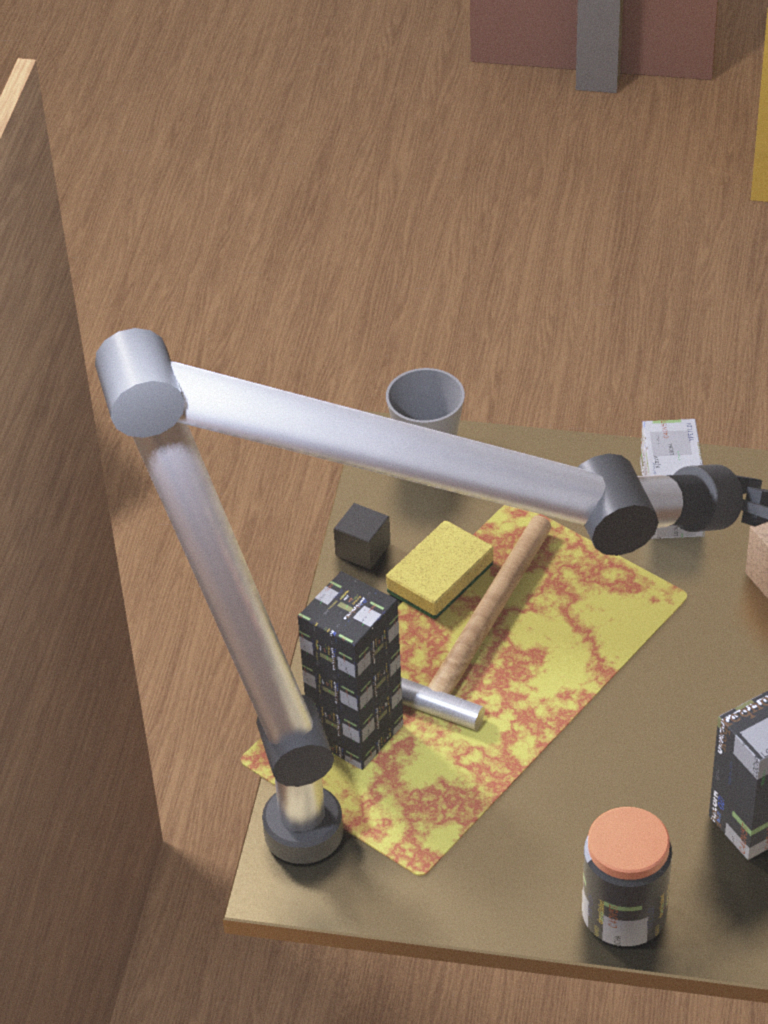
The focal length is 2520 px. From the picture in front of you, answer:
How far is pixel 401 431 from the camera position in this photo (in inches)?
84.45

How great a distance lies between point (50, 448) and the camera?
2.944m

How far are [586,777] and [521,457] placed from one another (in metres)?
0.548

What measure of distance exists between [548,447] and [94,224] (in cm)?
199.4

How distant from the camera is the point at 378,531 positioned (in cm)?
281.5

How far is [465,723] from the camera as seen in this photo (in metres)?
2.654

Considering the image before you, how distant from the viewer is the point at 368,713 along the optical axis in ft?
8.482

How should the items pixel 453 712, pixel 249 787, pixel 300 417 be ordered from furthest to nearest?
pixel 249 787
pixel 453 712
pixel 300 417

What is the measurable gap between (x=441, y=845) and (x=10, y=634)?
1.971 feet

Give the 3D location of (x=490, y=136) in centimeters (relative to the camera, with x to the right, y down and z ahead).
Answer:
(20.7, -72.9, 489.6)

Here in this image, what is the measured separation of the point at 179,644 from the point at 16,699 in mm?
1110

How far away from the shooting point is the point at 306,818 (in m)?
2.524

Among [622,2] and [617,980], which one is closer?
[617,980]

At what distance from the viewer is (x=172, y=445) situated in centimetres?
211.6

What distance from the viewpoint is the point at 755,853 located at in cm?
254.0

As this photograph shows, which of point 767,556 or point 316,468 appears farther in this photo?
point 316,468

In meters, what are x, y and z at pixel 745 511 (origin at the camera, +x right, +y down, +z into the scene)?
(0.332, 0.000, 2.317)
